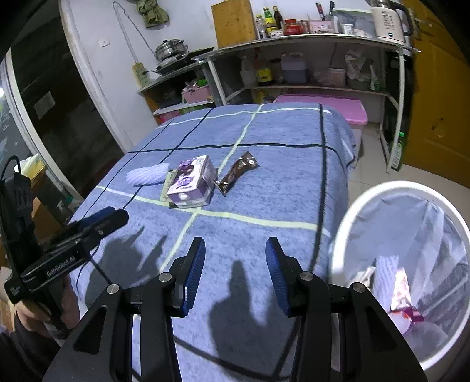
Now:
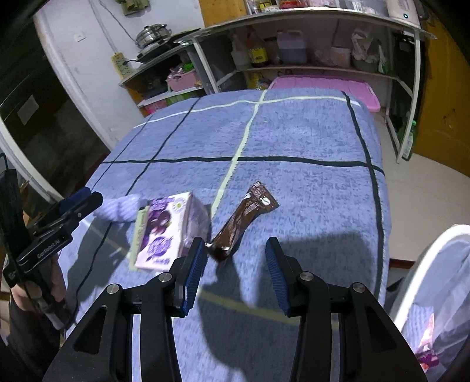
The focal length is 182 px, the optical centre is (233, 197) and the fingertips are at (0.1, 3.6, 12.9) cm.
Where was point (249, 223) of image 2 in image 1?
[240, 175]
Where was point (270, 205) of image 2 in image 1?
[253, 165]
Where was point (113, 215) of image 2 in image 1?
[145, 178]
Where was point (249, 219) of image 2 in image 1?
[241, 172]
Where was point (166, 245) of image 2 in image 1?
[190, 180]
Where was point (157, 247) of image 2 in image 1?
[183, 182]
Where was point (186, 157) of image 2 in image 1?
[202, 145]
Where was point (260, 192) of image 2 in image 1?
[248, 157]
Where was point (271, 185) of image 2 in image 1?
[256, 157]
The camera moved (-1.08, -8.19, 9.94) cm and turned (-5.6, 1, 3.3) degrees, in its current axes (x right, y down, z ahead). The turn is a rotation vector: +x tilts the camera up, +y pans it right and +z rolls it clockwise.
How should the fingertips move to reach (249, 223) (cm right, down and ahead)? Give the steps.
Same point in image 1: (240, 175)
Lens distortion: small
Without the rotation = (240, 175) rotated by (5.6, -1, -3.3) degrees = (235, 156)
Shift in y = 156 - 223 = -67 px
Pixels from centre = 156 - 197 = -41 px
Depth = (focal length * move down - pixels from centre * move ahead) / shift = (182 * (-8.19) - (-41) * 9.94) / (-67) = (-1490.58 - (-407.54)) / (-67) = -1083.04 / (-67) = 16.2 cm
Right of the camera = (x - centre x) * depth / focal length = (249 - 233) * 16.2 / 182 = 1.4 cm
Down from the camera = (y - centre y) * depth / focal length = (223 - 197) * 16.2 / 182 = 2.3 cm
Offset = (right, down, depth) - fingertips = (1.4, 2.3, 16.2) - (0.1, 3.6, 12.9) = (1.3, -1.3, 3.3) cm
Between the fingers? no
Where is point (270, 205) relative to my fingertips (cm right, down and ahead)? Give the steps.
Same point in image 1: (253, 165)
Lens distortion: small
Without the rotation = (253, 165) rotated by (5.6, -1, -3.3) degrees = (248, 145)
Shift in y = 145 - 205 = -60 px
Pixels from centre = 145 - 197 = -52 px
Depth = (focal length * move down - pixels from centre * move ahead) / shift = (182 * (-8.19) - (-52) * 9.94) / (-60) = (-1490.58 - (-516.88)) / (-60) = -973.7 / (-60) = 16.2 cm
Right of the camera = (x - centre x) * depth / focal length = (270 - 233) * 16.2 / 182 = 3.3 cm
Down from the camera = (y - centre y) * depth / focal length = (205 - 197) * 16.2 / 182 = 0.7 cm
Offset = (right, down, depth) - fingertips = (3.3, 0.7, 16.2) - (0.1, 3.6, 12.9) = (3.2, -2.9, 3.3) cm
Between the fingers? no
